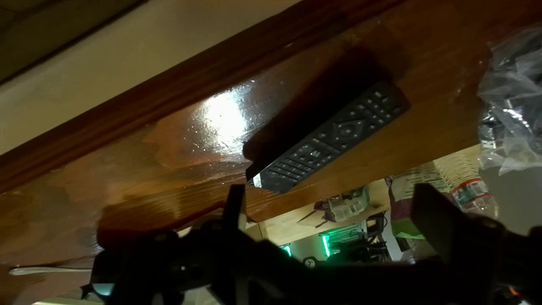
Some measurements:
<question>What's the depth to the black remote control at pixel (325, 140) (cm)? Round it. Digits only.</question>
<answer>28</answer>
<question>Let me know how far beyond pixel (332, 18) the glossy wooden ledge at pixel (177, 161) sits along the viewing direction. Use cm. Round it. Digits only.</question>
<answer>8</answer>
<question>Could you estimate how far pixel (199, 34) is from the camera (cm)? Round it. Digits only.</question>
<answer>48</answer>
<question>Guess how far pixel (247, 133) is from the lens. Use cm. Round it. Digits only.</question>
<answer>29</answer>
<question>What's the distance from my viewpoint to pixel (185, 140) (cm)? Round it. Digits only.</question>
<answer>28</answer>
